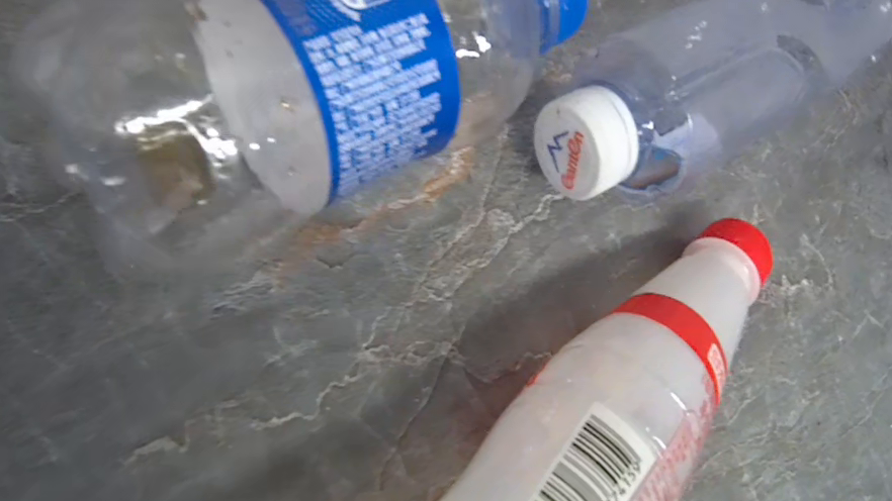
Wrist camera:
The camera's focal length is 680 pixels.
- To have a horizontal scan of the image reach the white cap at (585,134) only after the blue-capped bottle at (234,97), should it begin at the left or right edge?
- Left.
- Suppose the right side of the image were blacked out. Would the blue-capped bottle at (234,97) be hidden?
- No.
